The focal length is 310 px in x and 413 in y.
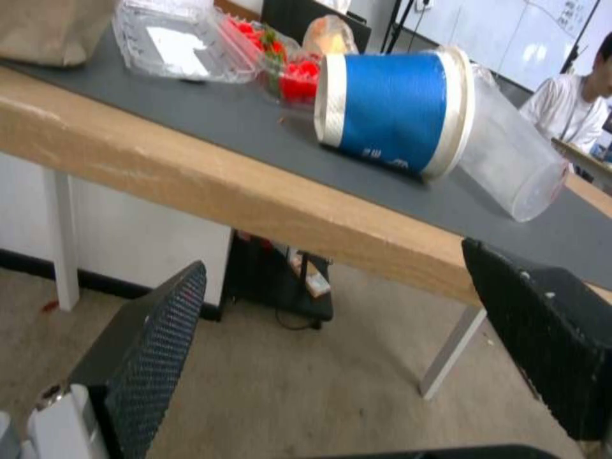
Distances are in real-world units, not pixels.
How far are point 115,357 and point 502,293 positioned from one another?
4.15 inches

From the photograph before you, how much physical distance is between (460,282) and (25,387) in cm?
96.1

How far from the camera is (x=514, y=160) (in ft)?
0.925

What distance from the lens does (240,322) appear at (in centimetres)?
106.8

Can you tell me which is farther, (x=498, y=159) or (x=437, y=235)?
(x=498, y=159)

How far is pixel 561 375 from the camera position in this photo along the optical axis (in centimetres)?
7.2

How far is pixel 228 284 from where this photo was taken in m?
1.069

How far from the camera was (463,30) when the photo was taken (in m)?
2.280

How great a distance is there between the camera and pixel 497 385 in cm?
130.4

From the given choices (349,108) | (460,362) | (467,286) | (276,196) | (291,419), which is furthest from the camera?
(460,362)

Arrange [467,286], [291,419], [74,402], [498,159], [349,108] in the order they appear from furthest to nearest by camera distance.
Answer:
1. [291,419]
2. [498,159]
3. [349,108]
4. [467,286]
5. [74,402]

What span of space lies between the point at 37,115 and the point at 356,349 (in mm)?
1136

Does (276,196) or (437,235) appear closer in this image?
(276,196)

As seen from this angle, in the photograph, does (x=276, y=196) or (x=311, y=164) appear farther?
(x=311, y=164)

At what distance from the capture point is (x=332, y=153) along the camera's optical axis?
23.8cm

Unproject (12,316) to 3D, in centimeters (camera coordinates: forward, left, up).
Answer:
(82.1, 79.3, -16.4)

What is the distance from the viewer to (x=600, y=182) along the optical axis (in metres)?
1.248

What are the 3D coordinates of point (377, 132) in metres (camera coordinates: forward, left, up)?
(0.232, -0.054, 0.058)

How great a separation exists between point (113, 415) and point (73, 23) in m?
0.175

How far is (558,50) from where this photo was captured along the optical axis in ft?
7.817

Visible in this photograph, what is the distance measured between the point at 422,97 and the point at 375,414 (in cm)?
93.9

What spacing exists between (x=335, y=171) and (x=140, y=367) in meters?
0.164

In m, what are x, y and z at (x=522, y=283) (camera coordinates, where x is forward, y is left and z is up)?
(0.083, -0.059, -0.010)
